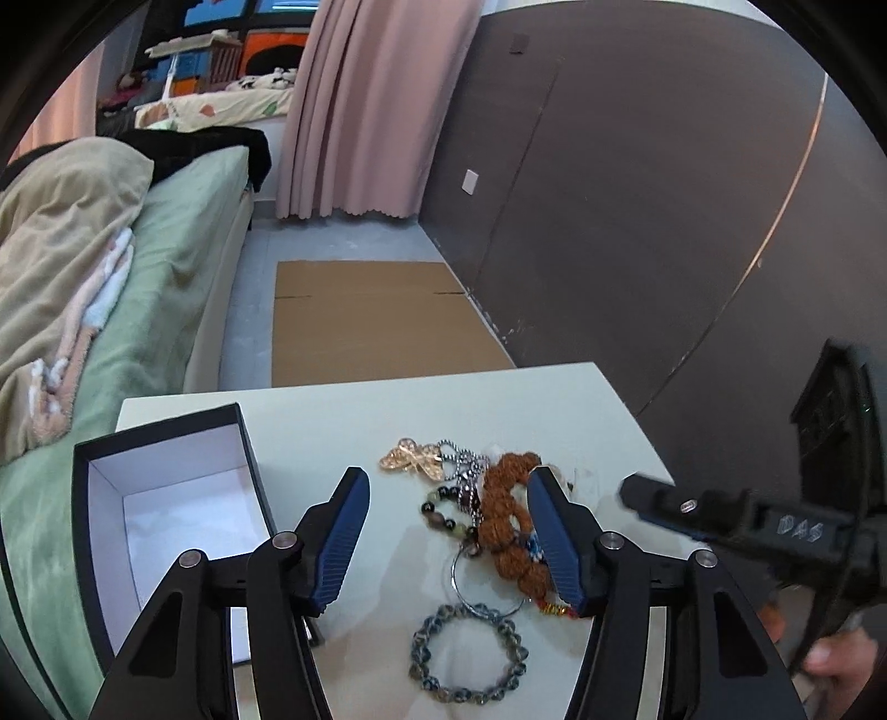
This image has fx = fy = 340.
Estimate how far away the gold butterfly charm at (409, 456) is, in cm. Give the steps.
True span ≈ 3.5 cm
Opposite edges: (389, 452), (442, 465)
Span in the image = √((442 - 389)² + (465 - 452)²) = 55 px
Depth = focal length · true span / span in the image = 340 · 3.5 / 55 = 21.6 cm
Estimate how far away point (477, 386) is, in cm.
27.8
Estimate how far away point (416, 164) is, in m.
1.27
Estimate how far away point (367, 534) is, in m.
0.18
